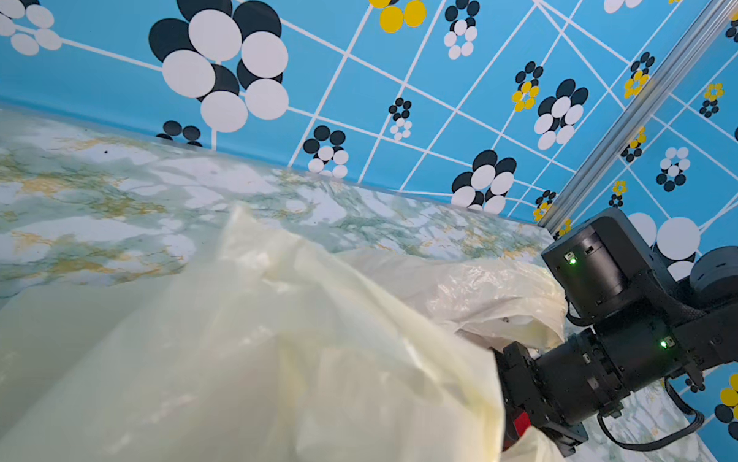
<question>What's the z-distance of the point at [669, 159] from the camera?
A: 51.7 inches
B: 28.5 inches</question>
<answer>B</answer>
<question>What's the z-distance of the point at [355, 45] from the camera?
A: 48.8 inches
B: 22.7 inches
C: 33.3 inches
D: 71.5 inches</question>
<answer>B</answer>
<question>What's the z-distance of the point at [639, 128] from the camera?
A: 30.6 inches
B: 57.1 inches</question>
<answer>A</answer>
<question>What's the z-distance of the point at [721, 256] from the camera?
A: 5.2 inches
B: 10.2 inches</question>
<answer>B</answer>
<question>What's the z-distance of the point at [544, 13] from the camera?
A: 48.1 inches
B: 12.0 inches
C: 24.1 inches</question>
<answer>C</answer>
<question>What's the z-distance of the point at [481, 42] from the camera?
A: 13.7 inches
B: 24.3 inches
C: 43.3 inches</question>
<answer>B</answer>
<question>Please tell me the depth of the point at [348, 159] as seen from the camera.
A: 27.2 inches
B: 13.5 inches</question>
<answer>A</answer>
